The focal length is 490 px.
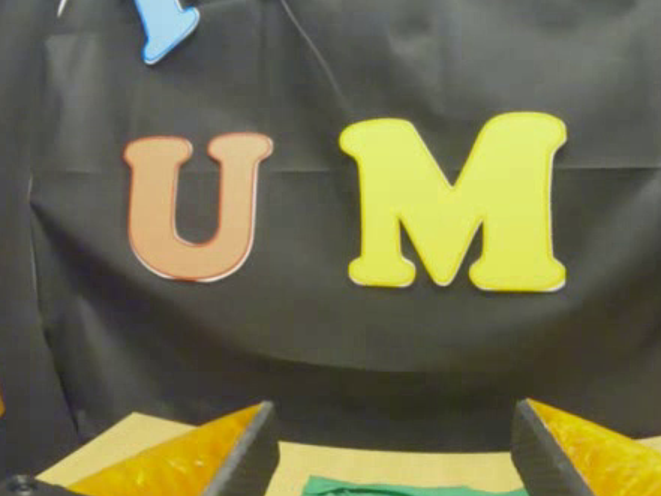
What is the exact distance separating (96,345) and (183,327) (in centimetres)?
28.2

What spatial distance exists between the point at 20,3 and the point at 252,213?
88.1 cm

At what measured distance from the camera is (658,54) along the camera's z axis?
57.2cm

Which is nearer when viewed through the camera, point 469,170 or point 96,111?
point 469,170

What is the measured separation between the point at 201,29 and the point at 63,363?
36.73 inches

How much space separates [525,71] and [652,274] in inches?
15.90

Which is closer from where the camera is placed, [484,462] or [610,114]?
[610,114]

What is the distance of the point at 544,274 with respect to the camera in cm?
69.0

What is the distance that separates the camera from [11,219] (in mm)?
966

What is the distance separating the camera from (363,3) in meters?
0.737

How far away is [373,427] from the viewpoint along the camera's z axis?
82.4 cm

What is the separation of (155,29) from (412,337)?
2.871ft

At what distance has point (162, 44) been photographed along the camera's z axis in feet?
2.990

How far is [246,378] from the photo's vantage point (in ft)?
2.927

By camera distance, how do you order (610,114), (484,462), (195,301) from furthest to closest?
(195,301) → (484,462) → (610,114)

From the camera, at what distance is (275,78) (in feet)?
2.704

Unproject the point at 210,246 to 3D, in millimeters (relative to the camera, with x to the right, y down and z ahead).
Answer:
(-220, -4, 887)

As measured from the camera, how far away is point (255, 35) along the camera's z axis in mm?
828

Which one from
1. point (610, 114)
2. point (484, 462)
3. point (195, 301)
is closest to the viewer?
point (610, 114)

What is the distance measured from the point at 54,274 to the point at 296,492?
0.774m

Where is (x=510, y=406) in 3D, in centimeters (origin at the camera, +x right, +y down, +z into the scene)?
(29.1, 29.9, 73.5)

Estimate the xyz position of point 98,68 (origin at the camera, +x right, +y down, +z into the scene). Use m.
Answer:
(-0.545, -0.460, 0.976)

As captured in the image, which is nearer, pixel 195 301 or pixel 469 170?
pixel 469 170
